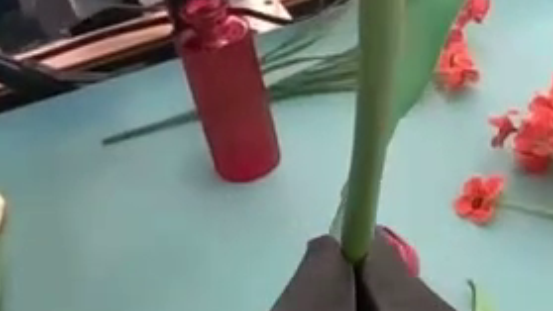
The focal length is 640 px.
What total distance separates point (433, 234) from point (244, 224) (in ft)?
0.418

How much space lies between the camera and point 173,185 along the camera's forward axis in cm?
49.1

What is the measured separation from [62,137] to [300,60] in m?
0.221

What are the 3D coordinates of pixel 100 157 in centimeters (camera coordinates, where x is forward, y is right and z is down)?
(53.7, -14.7, 0.2)

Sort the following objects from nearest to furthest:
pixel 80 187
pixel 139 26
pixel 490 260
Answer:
pixel 490 260 → pixel 80 187 → pixel 139 26

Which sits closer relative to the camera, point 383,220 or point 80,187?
point 383,220

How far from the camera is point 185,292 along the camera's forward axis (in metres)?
0.406

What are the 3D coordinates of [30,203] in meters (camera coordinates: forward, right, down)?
(0.506, -0.193, 0.038)

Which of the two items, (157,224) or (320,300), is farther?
(157,224)

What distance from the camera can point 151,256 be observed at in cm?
43.7

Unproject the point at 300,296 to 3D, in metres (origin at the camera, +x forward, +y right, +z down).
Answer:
(0.082, 0.003, 0.018)

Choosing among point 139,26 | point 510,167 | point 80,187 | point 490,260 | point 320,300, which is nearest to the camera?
point 320,300

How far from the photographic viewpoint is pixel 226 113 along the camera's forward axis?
0.450 meters

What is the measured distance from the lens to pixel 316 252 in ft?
0.325

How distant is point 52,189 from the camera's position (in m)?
0.515

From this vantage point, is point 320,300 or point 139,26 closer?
point 320,300

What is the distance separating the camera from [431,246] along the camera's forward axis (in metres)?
0.397

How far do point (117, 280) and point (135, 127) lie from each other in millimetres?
173

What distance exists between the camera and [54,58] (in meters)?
0.691

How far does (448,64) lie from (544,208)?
161 mm

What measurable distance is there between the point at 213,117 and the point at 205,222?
0.074 m

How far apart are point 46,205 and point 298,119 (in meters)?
0.210

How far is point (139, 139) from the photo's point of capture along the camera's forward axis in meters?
0.547
